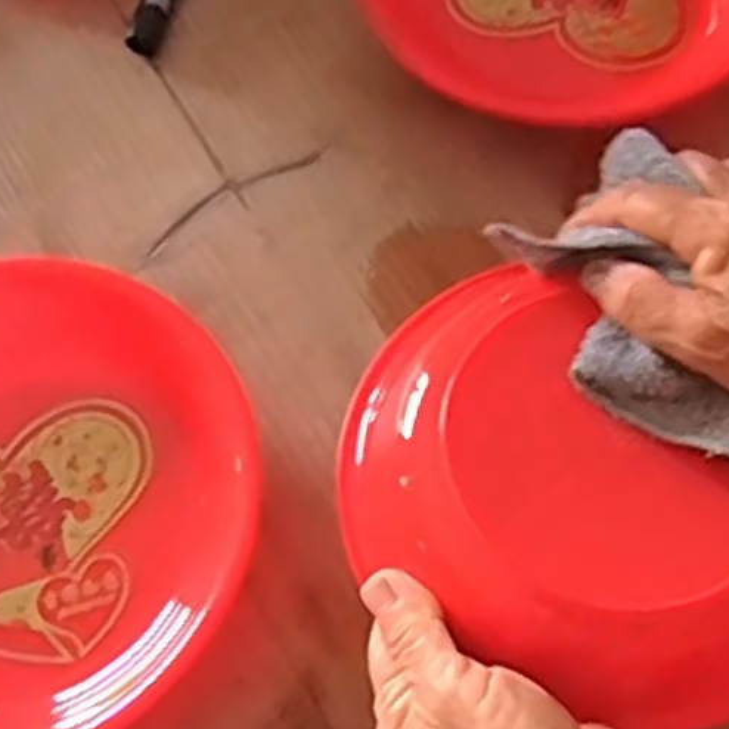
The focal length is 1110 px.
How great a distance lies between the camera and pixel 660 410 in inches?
14.90

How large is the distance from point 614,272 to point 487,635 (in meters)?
0.13

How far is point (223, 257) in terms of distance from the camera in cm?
47.9

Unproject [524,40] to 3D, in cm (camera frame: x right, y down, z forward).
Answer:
(7.1, -14.3, 49.1)

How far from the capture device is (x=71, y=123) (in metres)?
0.52

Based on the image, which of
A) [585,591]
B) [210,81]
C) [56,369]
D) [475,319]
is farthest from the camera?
[210,81]

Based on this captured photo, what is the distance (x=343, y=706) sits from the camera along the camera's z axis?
40.5 centimetres

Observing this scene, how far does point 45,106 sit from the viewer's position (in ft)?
1.71

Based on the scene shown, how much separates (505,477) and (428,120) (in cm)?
18.7

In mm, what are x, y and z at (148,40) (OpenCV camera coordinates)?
(-95, -145, 518)

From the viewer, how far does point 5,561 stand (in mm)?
436

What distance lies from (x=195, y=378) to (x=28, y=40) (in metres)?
0.20

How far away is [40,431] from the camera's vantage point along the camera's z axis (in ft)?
1.49

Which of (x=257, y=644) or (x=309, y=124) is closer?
(x=257, y=644)

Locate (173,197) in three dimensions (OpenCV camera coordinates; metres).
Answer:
(-0.081, -0.072, 0.495)

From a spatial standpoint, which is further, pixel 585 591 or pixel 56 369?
pixel 56 369

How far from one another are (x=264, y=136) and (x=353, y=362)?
115mm

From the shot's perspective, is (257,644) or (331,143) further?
(331,143)

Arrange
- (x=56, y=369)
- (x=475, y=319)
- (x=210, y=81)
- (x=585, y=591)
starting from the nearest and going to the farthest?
(x=585, y=591) → (x=475, y=319) → (x=56, y=369) → (x=210, y=81)

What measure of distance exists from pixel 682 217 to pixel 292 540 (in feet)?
0.62

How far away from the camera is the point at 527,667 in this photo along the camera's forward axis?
35.5 centimetres

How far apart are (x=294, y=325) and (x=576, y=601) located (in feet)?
0.57

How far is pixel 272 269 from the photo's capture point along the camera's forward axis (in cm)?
47.3
